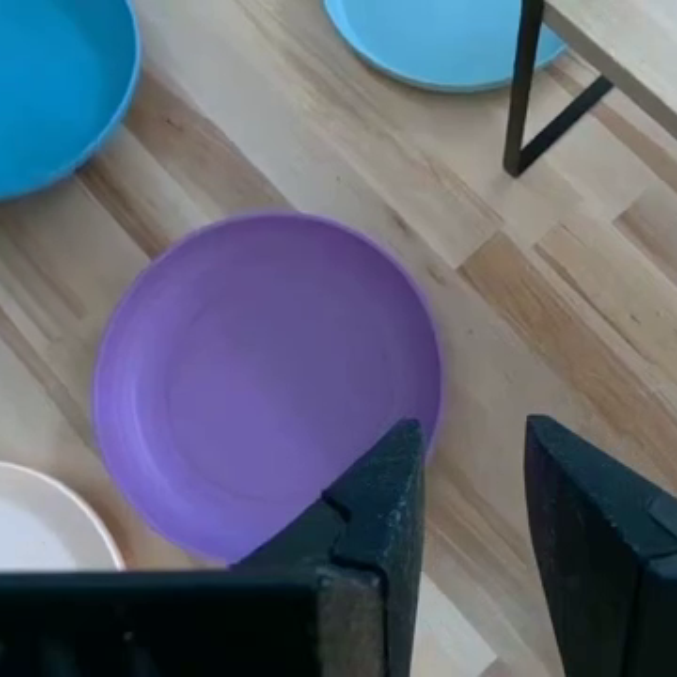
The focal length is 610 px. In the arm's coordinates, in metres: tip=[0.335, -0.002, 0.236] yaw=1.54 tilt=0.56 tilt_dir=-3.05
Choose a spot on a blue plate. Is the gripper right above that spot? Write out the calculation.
Blue plate: pixel (32, 59)
Going straight down, the gripper lands at: (471, 457)
Gap right in the image ~ -0.287 m
Gap up in the image ~ 0.259 m
Image right, in the arm's axes = (cos(yaw), sin(yaw)) = (cos(1.54), sin(1.54)) = (0.031, 1.000)
Image up, in the arm's axes = (-sin(yaw), cos(yaw)) = (-1.000, 0.031)
Move = gap right * image right + gap up * image up = -0.287 * (0.031, 1.000) + 0.259 * (-1.000, 0.031) = (-0.268, -0.279) m
New position = tip + move = (0.335, -0.002) + (-0.268, -0.279) = (0.067, -0.281) m
Length of the move = sqrt((-0.268)**2 + (-0.279)**2) = 0.387 m
Lined up (within 0.02 m)? 0.387 >= 0.02, so no
